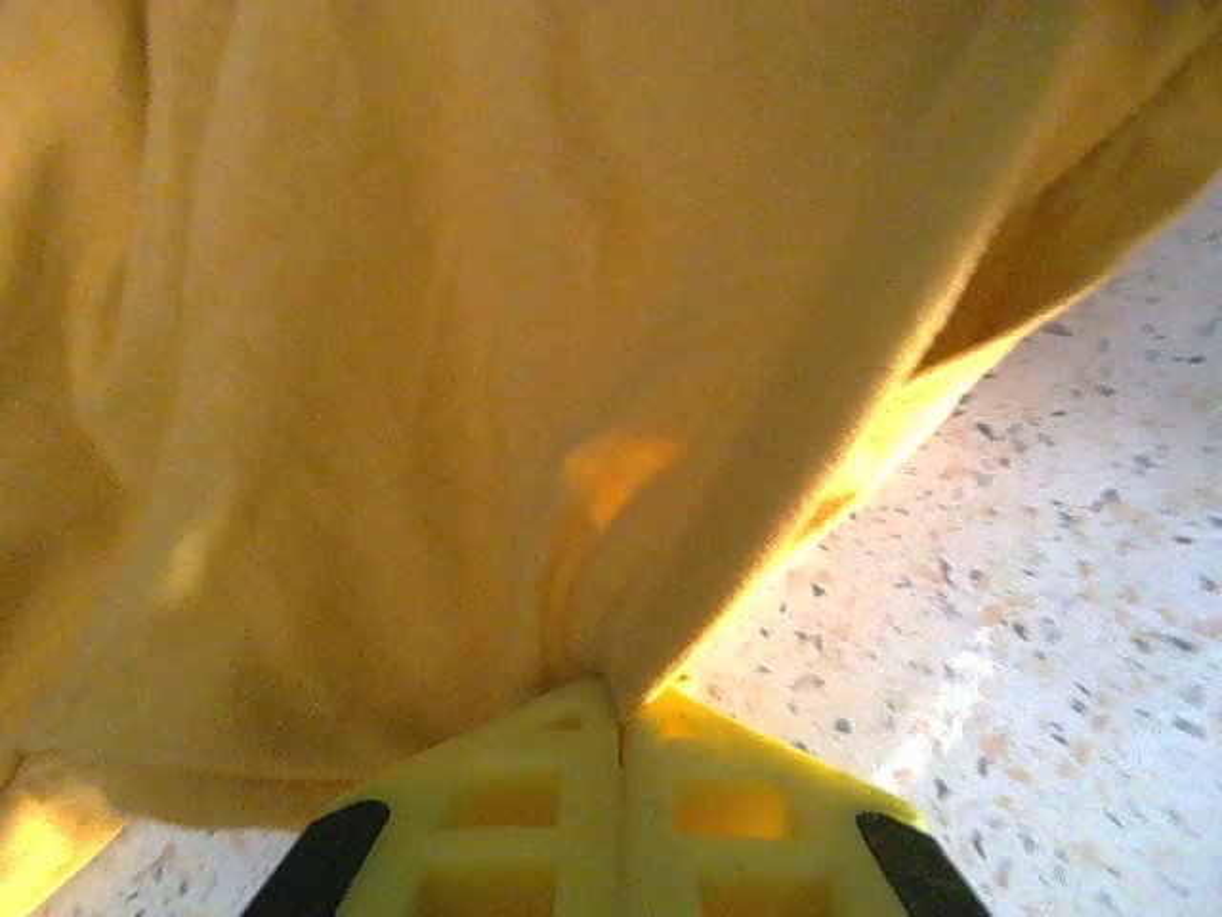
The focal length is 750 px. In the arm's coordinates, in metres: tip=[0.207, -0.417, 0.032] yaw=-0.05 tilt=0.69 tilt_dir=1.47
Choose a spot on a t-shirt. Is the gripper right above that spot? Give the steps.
T-shirt: pixel (478, 344)
Where the gripper would land: (617, 715)
Gap right in the image: about -0.022 m
Gap up in the image: about 0.056 m
Image right, in the arm's axes = (cos(yaw), sin(yaw)) = (cos(-0.05), sin(-0.05)) = (0.999, -0.050)
Image up, in the arm's axes = (-sin(yaw), cos(yaw)) = (0.050, 0.999)
Move = gap right * image right + gap up * image up = -0.022 * (0.999, -0.050) + 0.056 * (0.050, 0.999) = (-0.019, 0.057) m
Target = tip + move = (0.207, -0.417) + (-0.019, 0.057) = (0.188, -0.360) m
Distance to move = sqrt((-0.019)^2 + 0.057^2) = 0.060 m
Lined up (within 0.02 m)? 0.060 >= 0.02, so no
